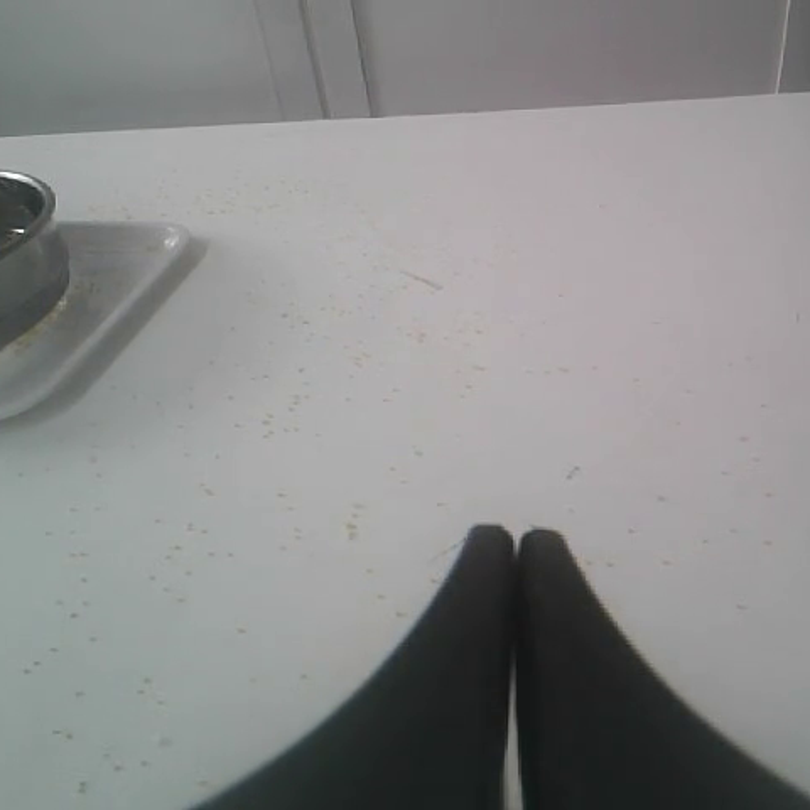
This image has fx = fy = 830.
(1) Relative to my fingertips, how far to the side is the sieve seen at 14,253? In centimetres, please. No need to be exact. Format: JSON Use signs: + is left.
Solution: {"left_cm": 26}
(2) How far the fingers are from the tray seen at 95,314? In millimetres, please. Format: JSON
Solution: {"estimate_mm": 428}
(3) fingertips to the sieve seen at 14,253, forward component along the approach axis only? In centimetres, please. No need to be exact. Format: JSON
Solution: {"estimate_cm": 33}
